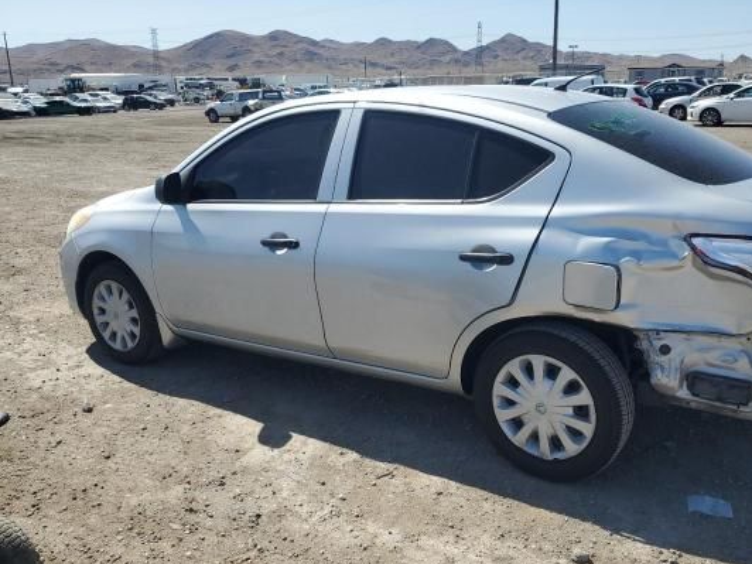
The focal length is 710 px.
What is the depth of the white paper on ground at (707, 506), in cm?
309.6
